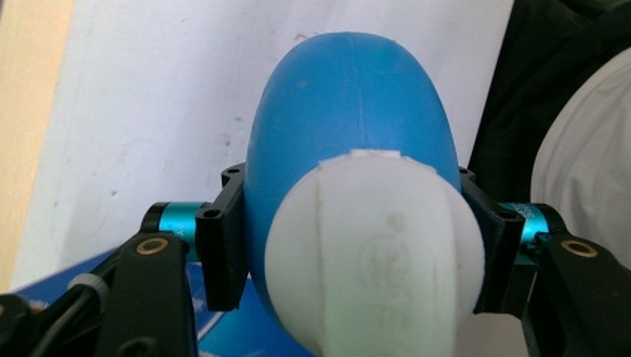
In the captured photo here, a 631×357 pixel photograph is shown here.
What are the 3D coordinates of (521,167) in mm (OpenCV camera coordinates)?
(251, -14, 392)

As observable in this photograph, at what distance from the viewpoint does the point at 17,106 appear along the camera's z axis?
1.283ft

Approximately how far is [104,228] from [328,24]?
1.193 ft

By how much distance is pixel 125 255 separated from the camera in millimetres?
68

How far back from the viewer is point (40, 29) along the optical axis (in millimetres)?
388

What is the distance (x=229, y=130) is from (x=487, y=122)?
1.046ft

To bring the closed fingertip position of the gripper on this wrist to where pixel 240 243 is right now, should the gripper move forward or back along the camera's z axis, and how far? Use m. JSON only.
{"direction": "back", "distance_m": 0.025}

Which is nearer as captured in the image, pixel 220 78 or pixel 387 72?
pixel 387 72

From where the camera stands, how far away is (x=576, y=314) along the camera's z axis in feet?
0.184

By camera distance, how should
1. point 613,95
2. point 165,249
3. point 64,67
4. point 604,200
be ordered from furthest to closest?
point 64,67 > point 613,95 > point 604,200 > point 165,249

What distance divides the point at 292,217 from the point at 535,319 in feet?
0.204

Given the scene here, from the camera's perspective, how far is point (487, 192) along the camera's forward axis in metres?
0.394

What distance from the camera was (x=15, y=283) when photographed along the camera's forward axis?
387mm

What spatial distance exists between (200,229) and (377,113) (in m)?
0.050

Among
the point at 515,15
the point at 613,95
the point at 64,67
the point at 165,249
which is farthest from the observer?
the point at 515,15

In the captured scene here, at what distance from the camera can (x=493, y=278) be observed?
81mm

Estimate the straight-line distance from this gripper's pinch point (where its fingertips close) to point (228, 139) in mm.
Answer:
302

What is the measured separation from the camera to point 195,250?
0.265 feet

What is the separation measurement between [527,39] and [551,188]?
18.6cm

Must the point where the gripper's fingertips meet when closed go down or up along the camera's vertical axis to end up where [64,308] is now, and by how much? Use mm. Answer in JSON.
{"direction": "down", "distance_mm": 18}

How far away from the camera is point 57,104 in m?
0.375

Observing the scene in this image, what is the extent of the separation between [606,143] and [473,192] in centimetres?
34.2

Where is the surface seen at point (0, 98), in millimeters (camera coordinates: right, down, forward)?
(-382, -97, 390)

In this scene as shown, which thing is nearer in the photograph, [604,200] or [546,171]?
[604,200]

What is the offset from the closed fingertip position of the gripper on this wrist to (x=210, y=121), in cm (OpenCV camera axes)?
(-13.5, -7.6, 27.2)

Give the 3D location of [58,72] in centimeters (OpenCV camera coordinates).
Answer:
(-30.0, -12.4, 37.4)

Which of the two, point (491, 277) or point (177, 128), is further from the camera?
point (177, 128)
